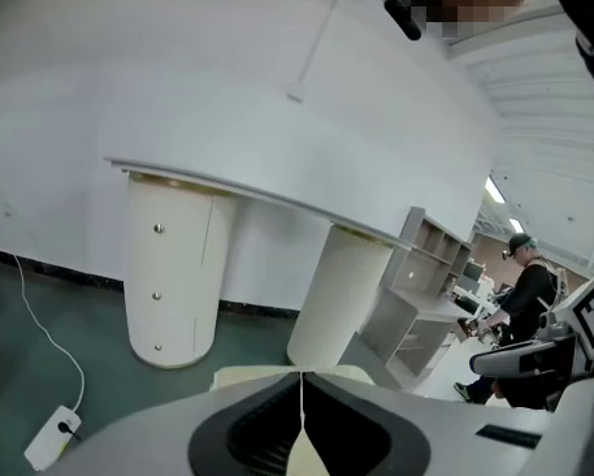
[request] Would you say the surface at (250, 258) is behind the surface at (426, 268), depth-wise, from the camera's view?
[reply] nope
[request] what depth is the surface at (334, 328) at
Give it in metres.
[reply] 0.75 metres
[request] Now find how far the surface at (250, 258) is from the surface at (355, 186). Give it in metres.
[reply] 0.72 metres
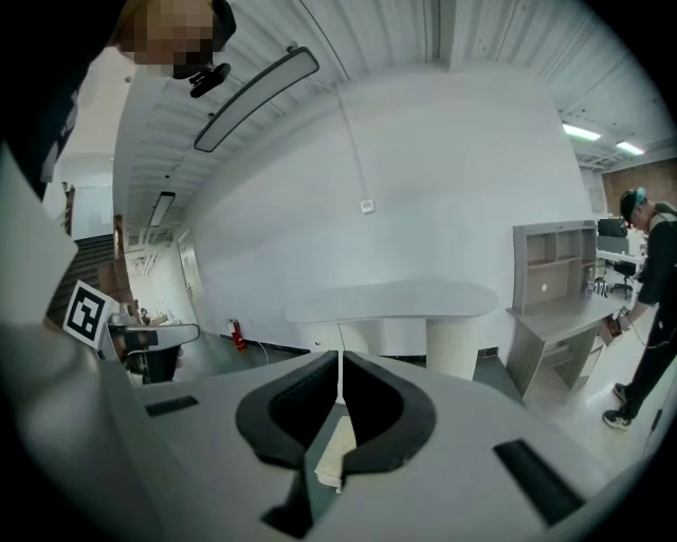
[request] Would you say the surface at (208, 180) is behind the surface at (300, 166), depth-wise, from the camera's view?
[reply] yep
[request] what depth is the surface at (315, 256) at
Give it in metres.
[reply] 1.29 metres
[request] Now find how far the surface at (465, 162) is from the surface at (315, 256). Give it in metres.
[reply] 1.28 metres
